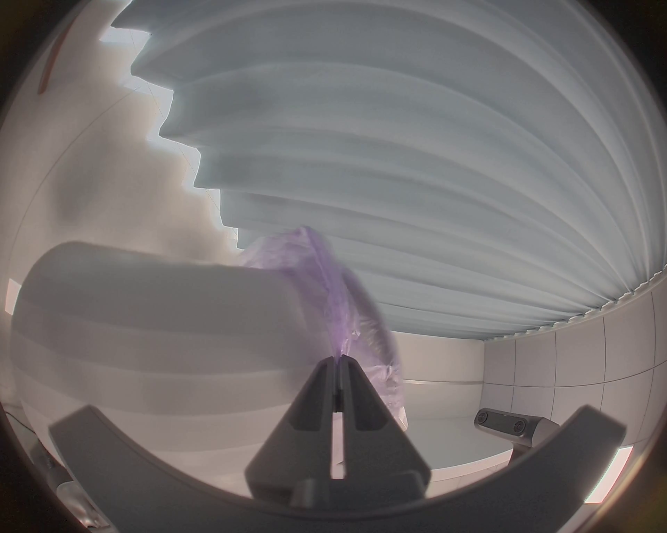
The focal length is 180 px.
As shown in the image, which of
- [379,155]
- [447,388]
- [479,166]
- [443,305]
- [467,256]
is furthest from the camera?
[447,388]

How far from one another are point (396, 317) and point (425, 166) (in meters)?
1.27

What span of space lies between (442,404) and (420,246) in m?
2.35

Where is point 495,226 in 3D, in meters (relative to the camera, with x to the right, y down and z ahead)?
(0.472, -0.121, 0.406)

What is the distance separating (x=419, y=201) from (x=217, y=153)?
0.61 metres

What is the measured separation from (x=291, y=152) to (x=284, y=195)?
0.12m

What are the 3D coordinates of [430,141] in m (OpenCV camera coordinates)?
(0.169, -0.221, 0.250)

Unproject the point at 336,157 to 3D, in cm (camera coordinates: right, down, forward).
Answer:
(0.7, -28.3, 41.7)

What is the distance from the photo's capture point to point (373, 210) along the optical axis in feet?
1.48

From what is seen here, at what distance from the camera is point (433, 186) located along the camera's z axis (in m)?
0.41

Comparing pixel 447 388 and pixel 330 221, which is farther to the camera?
pixel 447 388

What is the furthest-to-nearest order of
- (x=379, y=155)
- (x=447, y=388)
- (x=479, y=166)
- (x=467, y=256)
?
(x=447, y=388)
(x=467, y=256)
(x=379, y=155)
(x=479, y=166)

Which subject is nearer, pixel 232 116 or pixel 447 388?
pixel 232 116

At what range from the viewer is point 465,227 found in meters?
0.42

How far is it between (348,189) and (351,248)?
250 mm

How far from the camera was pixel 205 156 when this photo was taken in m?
0.45

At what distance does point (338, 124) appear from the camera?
261 millimetres

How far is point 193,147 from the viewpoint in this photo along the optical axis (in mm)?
413

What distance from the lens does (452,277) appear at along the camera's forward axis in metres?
0.70

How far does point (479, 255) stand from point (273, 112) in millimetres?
746

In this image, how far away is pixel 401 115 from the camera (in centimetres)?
24.2

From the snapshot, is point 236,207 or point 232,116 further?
point 236,207

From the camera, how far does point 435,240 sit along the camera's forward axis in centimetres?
55.2
